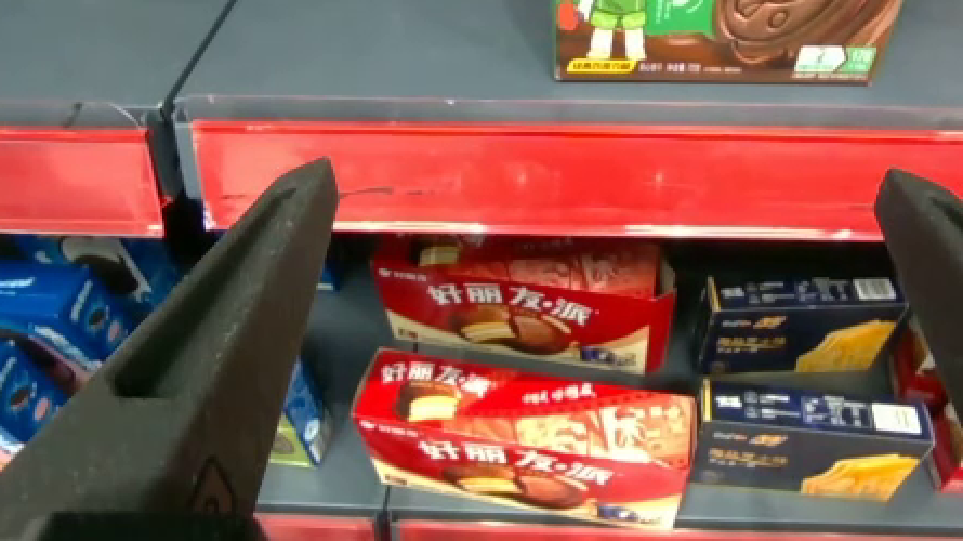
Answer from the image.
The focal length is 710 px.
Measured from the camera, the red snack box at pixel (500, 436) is 47.7 centimeters away.
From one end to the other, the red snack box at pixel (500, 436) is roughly 23.1 centimeters.
